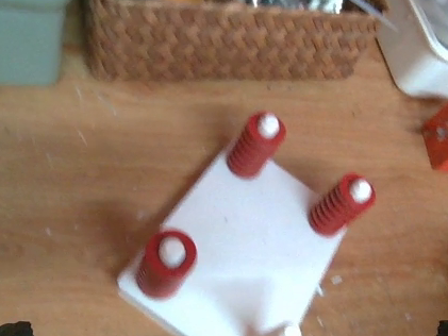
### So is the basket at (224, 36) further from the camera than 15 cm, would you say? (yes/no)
Yes.

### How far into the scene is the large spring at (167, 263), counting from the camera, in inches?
8.9 in.

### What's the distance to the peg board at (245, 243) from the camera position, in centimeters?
30.7 cm.

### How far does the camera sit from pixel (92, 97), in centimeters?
35.3 cm.

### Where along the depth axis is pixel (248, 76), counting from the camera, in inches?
15.5 in.

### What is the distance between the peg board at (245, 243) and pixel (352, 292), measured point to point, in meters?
0.102 m.

